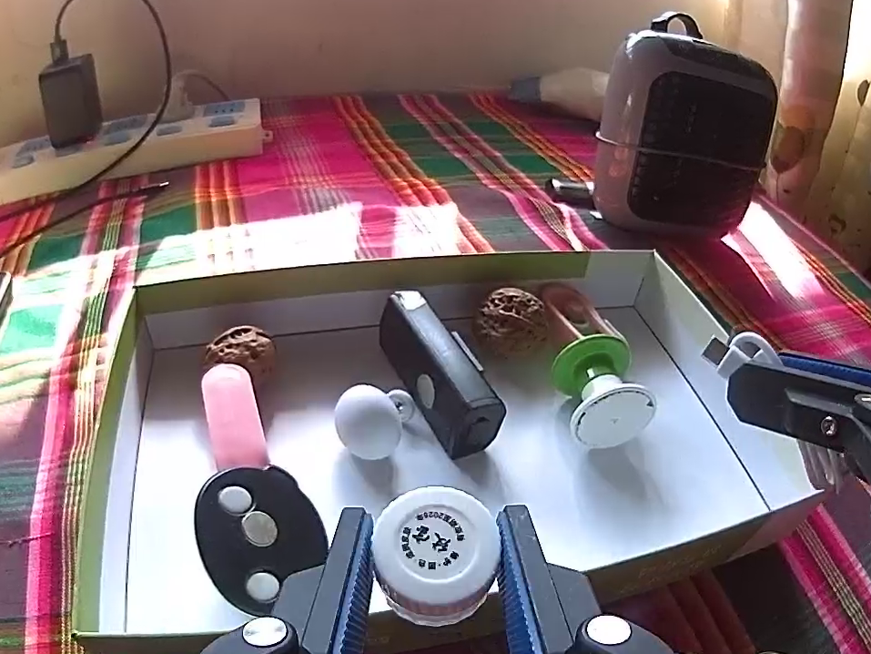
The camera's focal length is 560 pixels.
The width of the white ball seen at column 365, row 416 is 2 cm.
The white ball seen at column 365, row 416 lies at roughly 18 cm from the camera.
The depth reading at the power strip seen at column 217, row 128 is 36 cm.
